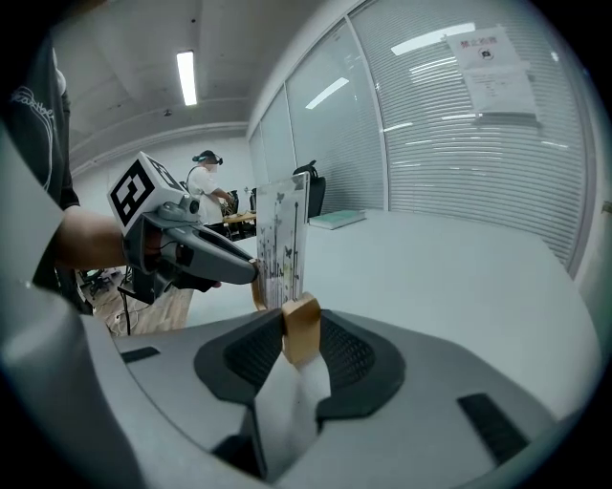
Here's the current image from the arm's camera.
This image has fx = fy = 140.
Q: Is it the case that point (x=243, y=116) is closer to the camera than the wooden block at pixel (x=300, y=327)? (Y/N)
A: N
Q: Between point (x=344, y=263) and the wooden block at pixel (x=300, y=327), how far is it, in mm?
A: 242 mm
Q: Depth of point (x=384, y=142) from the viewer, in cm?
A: 71 cm
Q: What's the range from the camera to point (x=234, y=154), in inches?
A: 123 in
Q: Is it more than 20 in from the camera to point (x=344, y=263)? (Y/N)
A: N
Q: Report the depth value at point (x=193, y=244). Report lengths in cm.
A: 12 cm
